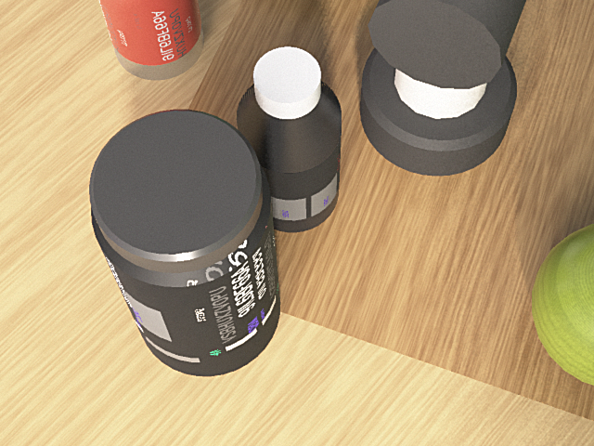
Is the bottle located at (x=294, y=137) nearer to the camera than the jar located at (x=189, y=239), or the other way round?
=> the jar
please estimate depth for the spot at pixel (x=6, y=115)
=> 573 millimeters
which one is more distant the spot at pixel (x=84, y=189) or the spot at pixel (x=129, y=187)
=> the spot at pixel (x=84, y=189)
